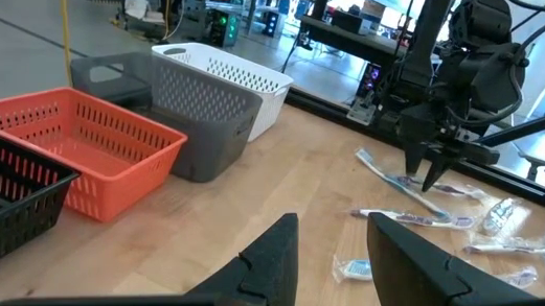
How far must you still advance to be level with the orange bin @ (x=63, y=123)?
26.0 cm

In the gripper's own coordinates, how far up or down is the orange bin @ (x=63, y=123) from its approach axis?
2.7 cm down

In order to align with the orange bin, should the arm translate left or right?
left

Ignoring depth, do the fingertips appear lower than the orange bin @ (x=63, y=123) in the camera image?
yes

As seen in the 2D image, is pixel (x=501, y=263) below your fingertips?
yes

